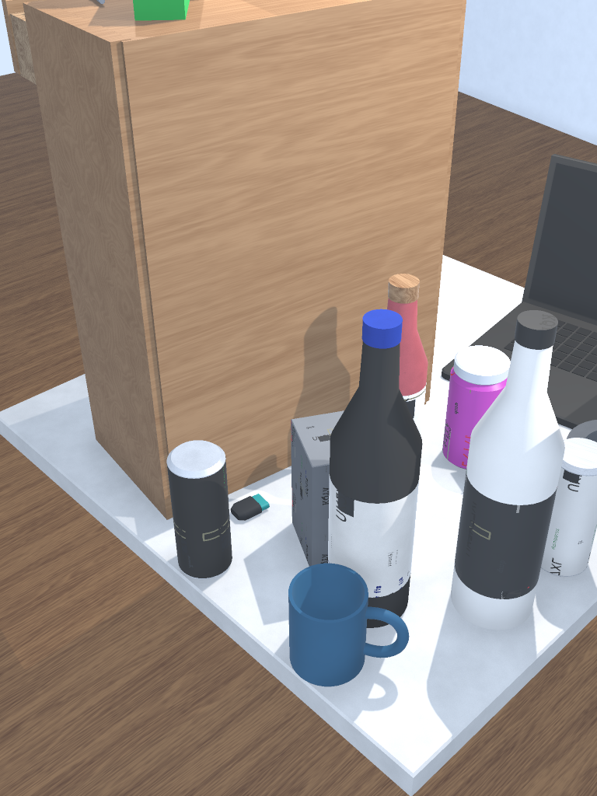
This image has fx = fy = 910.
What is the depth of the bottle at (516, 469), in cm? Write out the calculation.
Actual span ≈ 7.3 cm
Opposite edges: (468, 460), (558, 478)
Span in the image = √((558 - 468)² + (478 - 460)²) = 92 px
Depth = focal length · actual span / span in the image = 910 · 7.3 / 92 = 72.2 cm
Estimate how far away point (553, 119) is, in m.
4.40
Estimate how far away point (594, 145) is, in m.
4.22
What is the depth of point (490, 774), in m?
1.61
